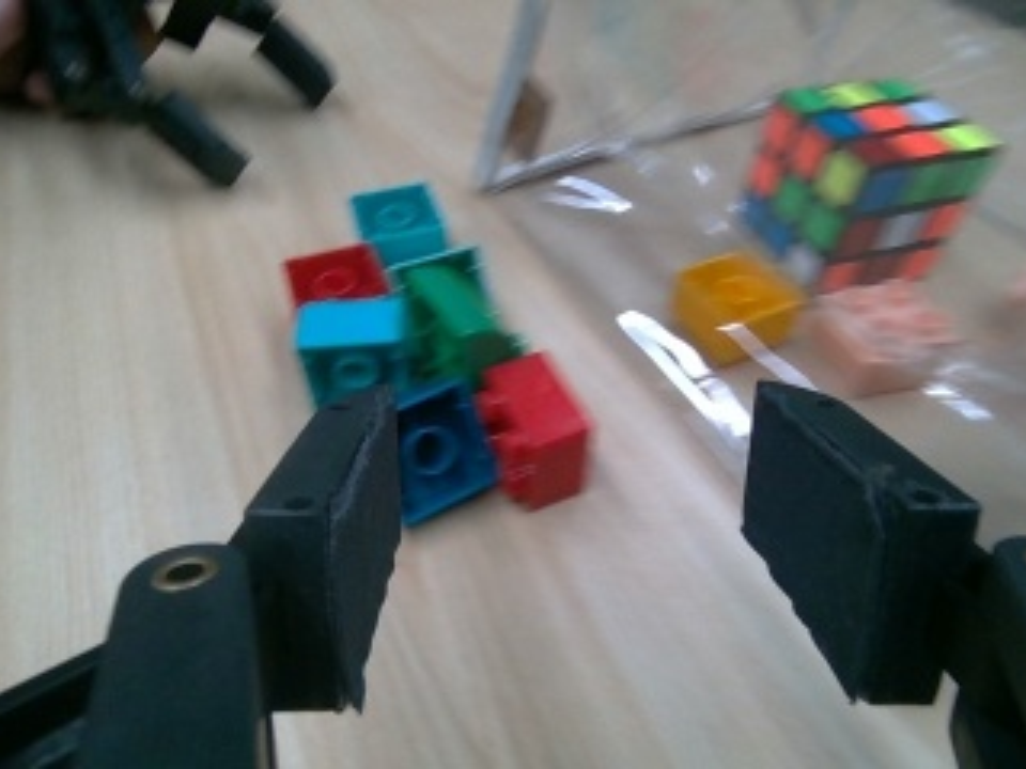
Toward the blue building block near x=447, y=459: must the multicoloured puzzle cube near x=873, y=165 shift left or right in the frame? Left.
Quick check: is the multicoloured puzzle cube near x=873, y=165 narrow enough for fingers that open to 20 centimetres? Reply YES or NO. YES.
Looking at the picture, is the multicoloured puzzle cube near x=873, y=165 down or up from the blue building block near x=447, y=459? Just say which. Up.
